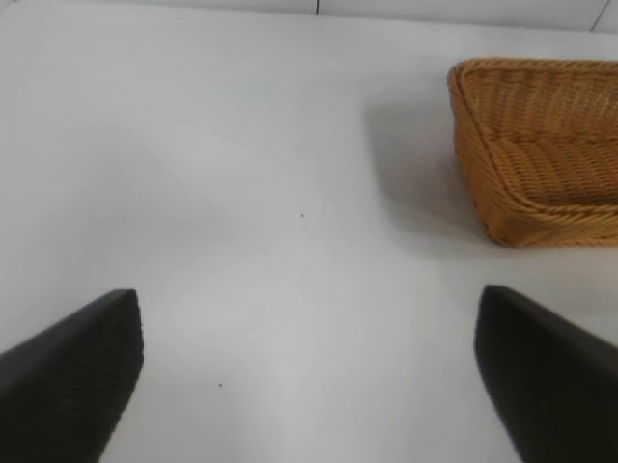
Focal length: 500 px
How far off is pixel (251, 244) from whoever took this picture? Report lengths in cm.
42.6 cm.
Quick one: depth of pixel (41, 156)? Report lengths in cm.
47.1 cm.
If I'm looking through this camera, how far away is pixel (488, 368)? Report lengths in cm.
11.9 cm.
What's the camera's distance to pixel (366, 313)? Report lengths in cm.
39.1 cm.
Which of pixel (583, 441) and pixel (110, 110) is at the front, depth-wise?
Pixel (583, 441).
